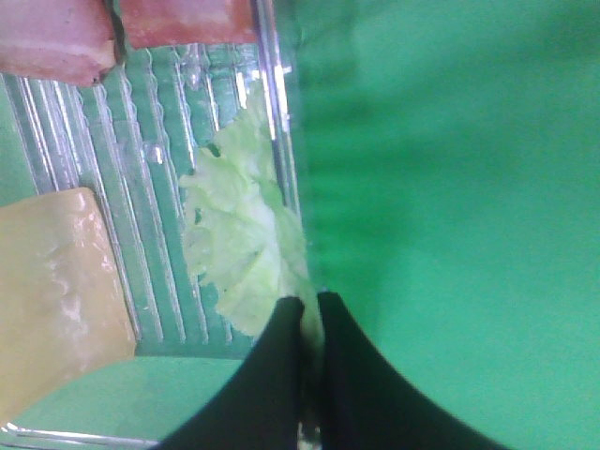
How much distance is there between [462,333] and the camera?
0.18m

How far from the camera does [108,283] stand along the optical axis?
20.4cm

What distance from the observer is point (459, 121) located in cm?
15.6

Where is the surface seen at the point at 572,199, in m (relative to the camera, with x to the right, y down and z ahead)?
(0.090, -0.003, 0.156)

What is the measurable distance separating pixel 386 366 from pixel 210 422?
32mm

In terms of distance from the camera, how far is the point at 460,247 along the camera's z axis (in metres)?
0.17

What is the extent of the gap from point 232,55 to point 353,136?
2.02 inches

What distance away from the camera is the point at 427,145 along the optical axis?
161 millimetres

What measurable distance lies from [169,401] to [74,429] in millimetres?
35

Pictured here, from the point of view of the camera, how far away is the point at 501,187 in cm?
16.0

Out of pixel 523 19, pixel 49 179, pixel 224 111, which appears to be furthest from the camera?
pixel 49 179

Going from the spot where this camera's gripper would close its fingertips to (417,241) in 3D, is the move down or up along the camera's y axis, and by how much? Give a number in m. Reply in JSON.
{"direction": "up", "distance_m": 0.019}

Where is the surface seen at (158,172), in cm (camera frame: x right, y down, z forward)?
(-5.6, -1.4, 18.6)

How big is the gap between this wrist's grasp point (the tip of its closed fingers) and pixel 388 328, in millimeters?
77

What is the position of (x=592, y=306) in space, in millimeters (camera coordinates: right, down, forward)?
(102, 34, 166)

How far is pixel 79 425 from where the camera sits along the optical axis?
7.15 inches

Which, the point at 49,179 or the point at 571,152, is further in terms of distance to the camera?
the point at 49,179

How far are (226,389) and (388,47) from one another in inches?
4.68

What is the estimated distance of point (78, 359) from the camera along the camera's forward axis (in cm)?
20.4

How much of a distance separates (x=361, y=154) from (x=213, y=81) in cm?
6.0

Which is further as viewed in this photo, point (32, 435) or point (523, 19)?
point (32, 435)

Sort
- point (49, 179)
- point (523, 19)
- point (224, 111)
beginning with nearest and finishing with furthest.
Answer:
point (523, 19) < point (224, 111) < point (49, 179)

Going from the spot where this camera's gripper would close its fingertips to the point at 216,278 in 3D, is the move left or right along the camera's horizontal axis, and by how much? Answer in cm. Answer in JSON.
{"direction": "left", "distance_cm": 3.4}

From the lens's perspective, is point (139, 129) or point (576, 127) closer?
point (576, 127)

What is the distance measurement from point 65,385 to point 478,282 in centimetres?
17.4

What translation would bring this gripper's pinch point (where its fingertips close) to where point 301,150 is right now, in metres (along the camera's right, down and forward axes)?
(0.000, -0.052, 0.050)

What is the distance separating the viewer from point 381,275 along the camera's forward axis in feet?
0.59
